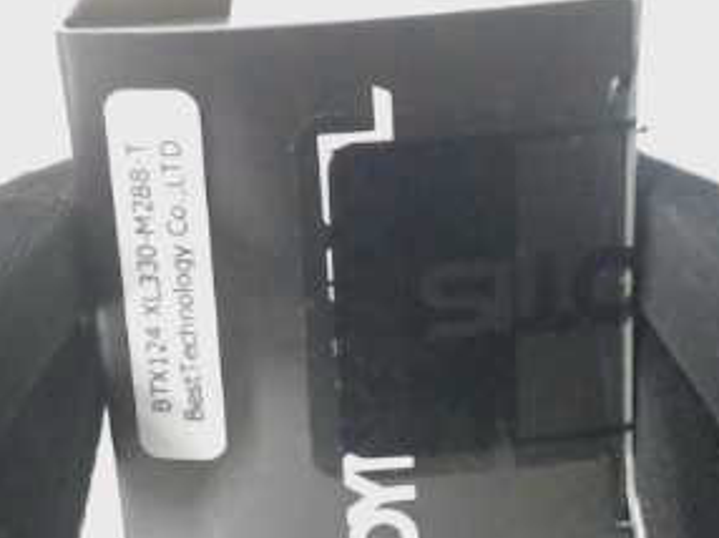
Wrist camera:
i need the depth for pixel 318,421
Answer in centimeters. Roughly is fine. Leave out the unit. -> 14
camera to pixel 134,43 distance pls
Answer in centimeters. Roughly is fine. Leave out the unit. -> 13
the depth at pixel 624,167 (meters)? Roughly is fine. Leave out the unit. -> 0.13
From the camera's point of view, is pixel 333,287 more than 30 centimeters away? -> no
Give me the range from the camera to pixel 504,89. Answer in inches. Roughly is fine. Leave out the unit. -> 5
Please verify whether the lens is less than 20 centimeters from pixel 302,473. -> yes
